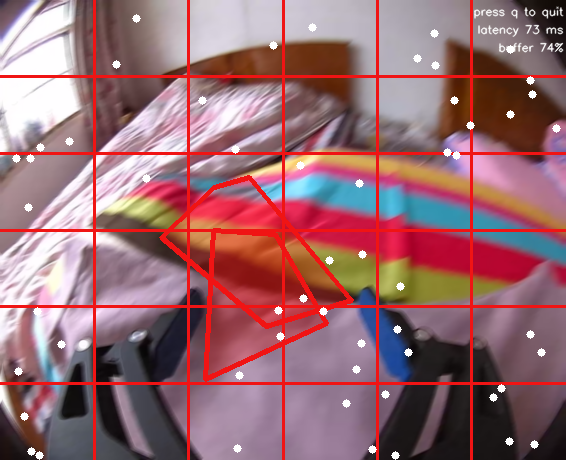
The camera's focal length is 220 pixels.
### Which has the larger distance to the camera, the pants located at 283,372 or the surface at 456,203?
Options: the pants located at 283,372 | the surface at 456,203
the surface at 456,203

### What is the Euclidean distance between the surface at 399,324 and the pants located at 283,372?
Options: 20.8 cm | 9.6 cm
9.6 cm

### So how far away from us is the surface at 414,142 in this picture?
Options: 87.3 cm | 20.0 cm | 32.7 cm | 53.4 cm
87.3 cm

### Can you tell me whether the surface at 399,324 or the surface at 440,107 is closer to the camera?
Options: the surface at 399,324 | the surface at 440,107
the surface at 399,324

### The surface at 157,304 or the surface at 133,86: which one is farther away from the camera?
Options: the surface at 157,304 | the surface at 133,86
the surface at 133,86

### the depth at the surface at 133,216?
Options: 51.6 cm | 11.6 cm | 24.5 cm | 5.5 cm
24.5 cm

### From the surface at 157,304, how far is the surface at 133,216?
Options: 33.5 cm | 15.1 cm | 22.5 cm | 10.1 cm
15.1 cm

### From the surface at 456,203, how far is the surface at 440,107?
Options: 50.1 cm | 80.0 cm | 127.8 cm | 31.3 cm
127.8 cm

